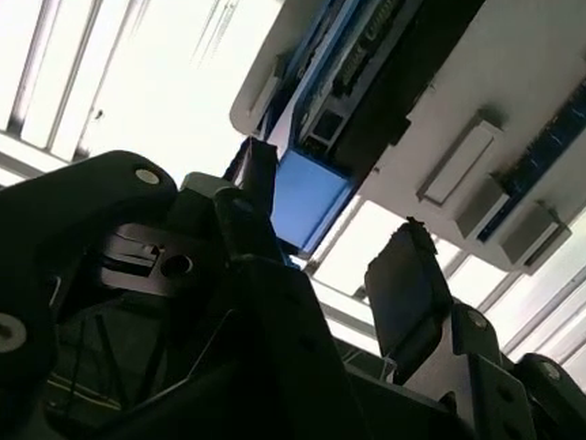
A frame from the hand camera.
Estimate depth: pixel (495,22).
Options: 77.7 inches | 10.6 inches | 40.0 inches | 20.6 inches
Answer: 10.6 inches
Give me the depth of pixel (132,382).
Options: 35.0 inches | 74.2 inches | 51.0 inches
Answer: 51.0 inches
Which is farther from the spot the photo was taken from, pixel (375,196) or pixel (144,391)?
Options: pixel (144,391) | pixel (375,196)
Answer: pixel (144,391)
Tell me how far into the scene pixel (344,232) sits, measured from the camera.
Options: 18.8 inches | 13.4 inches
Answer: 13.4 inches
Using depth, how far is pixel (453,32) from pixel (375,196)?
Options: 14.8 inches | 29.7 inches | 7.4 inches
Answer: 7.4 inches
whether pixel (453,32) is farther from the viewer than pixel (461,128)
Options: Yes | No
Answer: No
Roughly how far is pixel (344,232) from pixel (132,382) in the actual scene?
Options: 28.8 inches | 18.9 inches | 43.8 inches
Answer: 43.8 inches
